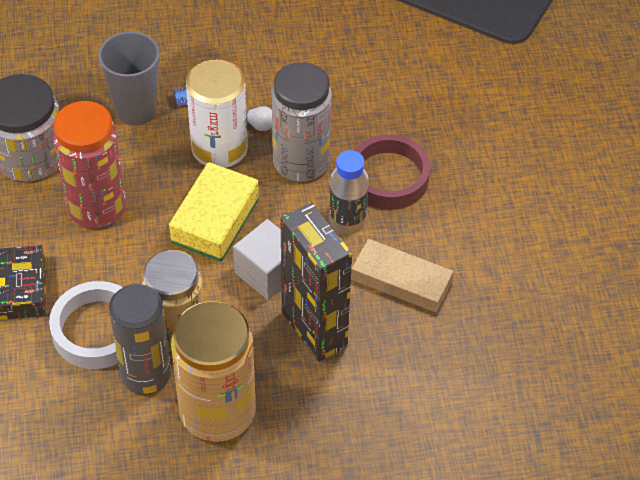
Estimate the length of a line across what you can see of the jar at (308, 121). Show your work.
Actual span ≈ 6.5 cm
Opposite edges: (272, 121), (330, 121)
Span in the image = 330 - 272 = 58 px
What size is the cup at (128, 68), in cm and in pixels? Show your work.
Actual span ≈ 11.0 cm
Opposite edges: (128, 32), (128, 124)
Span in the image = 124 - 32 = 92 px
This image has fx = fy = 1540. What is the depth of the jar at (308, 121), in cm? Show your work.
Depth = focal length * actual span / span in the image = 1540 * 6.5 / 58 = 172.6 cm
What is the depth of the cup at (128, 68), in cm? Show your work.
Depth = focal length * actual span / span in the image = 1540 * 11.0 / 92 = 184.1 cm
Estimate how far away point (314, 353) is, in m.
1.64
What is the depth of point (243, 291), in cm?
169.5
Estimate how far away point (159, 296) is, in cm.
153.2
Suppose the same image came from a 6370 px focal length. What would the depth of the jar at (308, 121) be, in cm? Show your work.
Depth = focal length * actual span / span in the image = 6370 * 6.5 / 58 = 713.9 cm
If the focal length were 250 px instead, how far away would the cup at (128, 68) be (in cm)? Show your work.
Depth = focal length * actual span / span in the image = 250 * 11.0 / 92 = 29.9 cm
